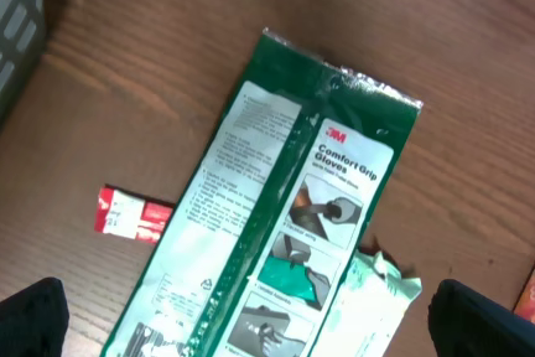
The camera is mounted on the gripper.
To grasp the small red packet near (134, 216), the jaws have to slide left.
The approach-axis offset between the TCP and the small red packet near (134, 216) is 18.8 cm.
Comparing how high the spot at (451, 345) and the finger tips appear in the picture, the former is lower.
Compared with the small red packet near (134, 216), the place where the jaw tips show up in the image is lower.
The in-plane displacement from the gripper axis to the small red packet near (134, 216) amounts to 8.6 cm to the left and 10.3 cm down.
